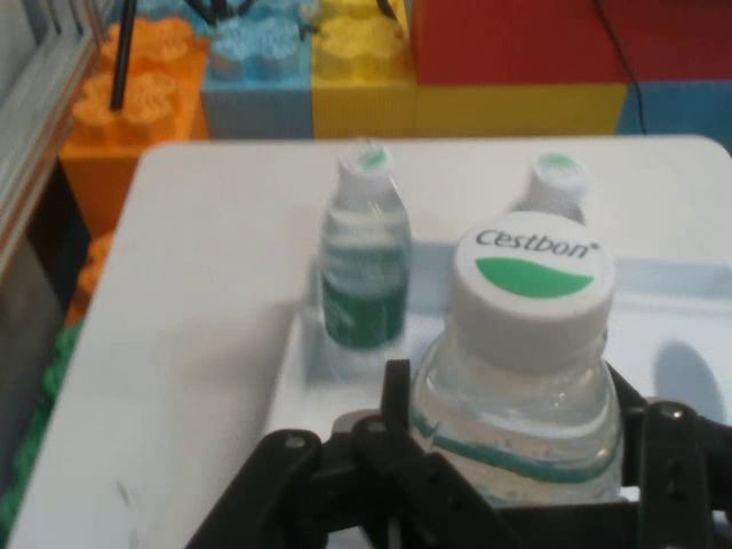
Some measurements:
Question: Which is nearer to us in this shot, the spot at (376, 264) or the spot at (328, 129)?
Answer: The spot at (376, 264).

Question: Does the gap between the lens and the spot at (539, 273) exceed 0.2 m? Return a boolean.
Answer: False

Question: How much distance separates the camera from the spot at (702, 342)?
Answer: Approximately 0.449 m.

Question: Work out which of the spot at (686, 309) and the spot at (238, 331) is closer to the camera.
Answer: The spot at (686, 309).

Question: How far is the spot at (605, 56) from where the picture was taken?
Answer: Approximately 0.934 m.

Question: Now find how far the spot at (686, 309) is from the spot at (605, 56).
Answer: Approximately 0.575 m.

Question: what is distance between the spot at (376, 264) and the spot at (702, 342)
Answer: Approximately 0.217 m.

